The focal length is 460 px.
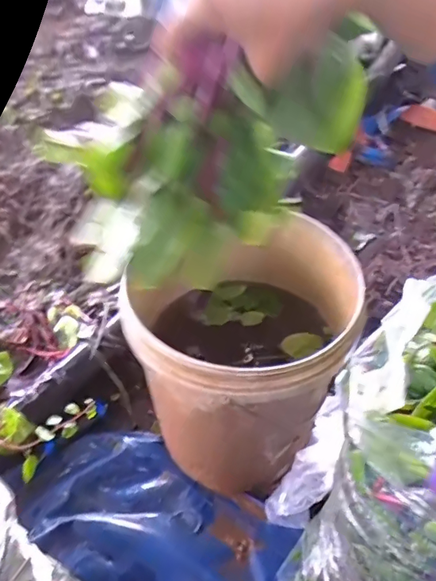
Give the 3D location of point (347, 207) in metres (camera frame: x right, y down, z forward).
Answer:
(0.352, -0.225, 1.243)

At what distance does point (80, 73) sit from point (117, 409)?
1.14m

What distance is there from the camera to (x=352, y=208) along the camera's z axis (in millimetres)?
1248

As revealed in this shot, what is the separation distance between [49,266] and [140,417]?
415mm

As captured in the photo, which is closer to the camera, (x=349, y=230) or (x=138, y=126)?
(x=138, y=126)

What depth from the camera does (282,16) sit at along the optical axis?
27.3 cm

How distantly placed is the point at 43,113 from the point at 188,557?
127.1cm

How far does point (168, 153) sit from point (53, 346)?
64.0 centimetres

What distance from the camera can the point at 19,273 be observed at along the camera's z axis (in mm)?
1029

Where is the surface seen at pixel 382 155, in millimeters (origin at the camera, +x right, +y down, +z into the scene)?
(517, -424, 1442)

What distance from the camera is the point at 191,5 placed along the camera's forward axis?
0.29 meters

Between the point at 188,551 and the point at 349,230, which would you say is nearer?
the point at 188,551

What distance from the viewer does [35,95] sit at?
139.9 cm

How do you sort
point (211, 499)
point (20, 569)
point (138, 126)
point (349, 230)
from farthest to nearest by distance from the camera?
point (349, 230), point (211, 499), point (20, 569), point (138, 126)

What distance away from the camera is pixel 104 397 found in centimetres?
86.4

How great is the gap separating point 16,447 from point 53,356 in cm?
19.3

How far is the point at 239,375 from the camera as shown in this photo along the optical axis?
0.49 m

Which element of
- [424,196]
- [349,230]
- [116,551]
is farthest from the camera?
[424,196]

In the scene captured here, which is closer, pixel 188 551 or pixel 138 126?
pixel 138 126

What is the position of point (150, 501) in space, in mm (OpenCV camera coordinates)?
(-110, 344, 746)

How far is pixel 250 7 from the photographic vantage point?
0.27 m

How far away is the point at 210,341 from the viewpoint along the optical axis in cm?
71.1

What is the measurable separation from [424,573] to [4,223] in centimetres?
107.9
